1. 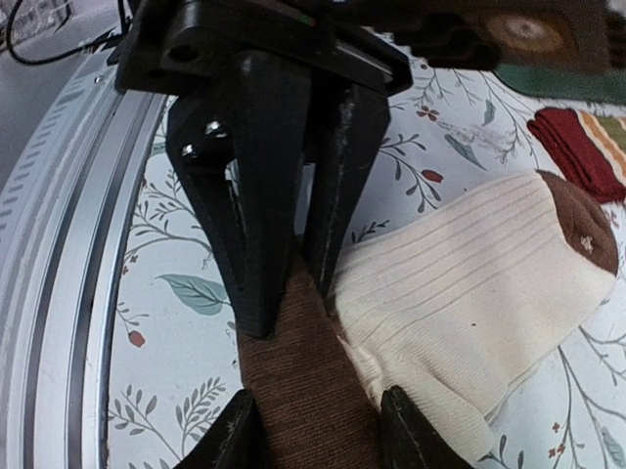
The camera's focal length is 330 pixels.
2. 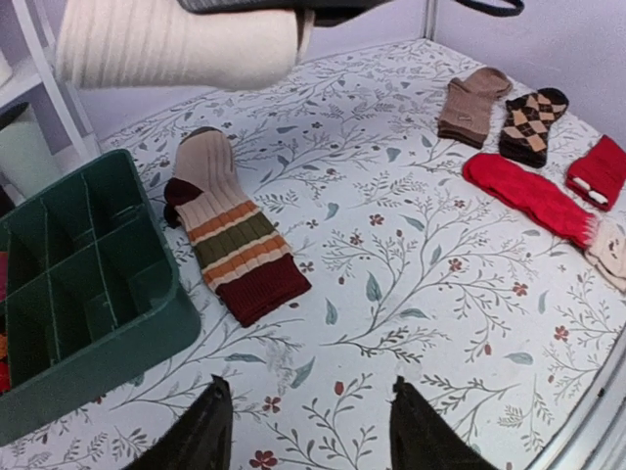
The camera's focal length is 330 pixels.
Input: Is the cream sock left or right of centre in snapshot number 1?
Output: right
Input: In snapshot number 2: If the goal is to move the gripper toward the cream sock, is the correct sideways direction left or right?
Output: left
